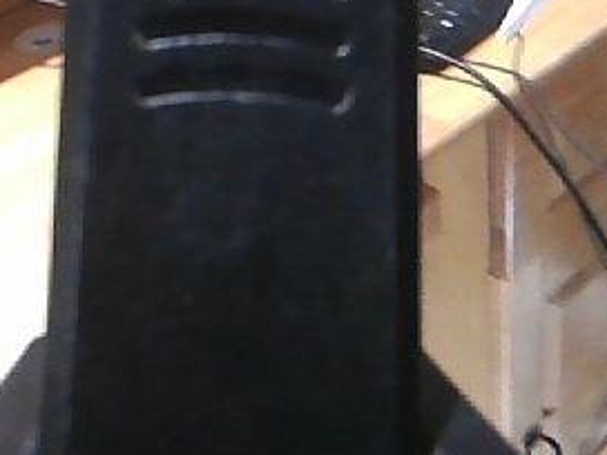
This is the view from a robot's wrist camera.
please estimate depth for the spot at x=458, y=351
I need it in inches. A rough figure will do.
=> roughly 44 inches
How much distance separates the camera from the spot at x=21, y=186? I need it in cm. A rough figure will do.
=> roughly 88 centimeters
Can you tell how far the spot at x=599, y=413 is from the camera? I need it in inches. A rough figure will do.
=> roughly 54 inches
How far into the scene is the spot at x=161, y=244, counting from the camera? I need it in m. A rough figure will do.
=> roughly 0.09 meters
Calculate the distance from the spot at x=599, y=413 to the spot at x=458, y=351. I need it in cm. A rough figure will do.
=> roughly 32 centimeters
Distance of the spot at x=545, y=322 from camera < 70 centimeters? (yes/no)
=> no
